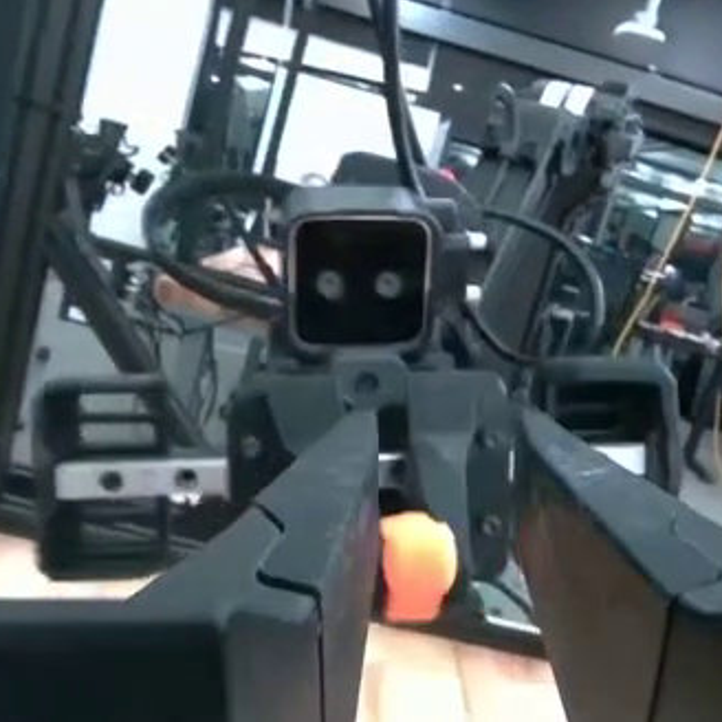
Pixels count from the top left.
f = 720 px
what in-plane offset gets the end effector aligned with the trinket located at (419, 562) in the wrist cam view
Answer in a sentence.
Along its own axes, the gripper should go toward the trinket located at (419, 562) by 6mm to the left and 26mm down.
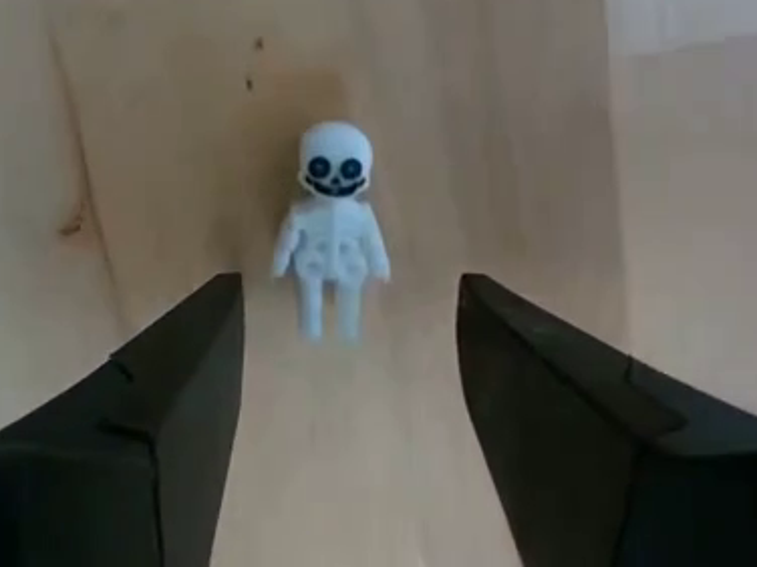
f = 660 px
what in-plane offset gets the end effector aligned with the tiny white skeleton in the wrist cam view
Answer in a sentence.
Along its own axes, the gripper should go toward the tiny white skeleton by 6mm to the left and 16mm up.
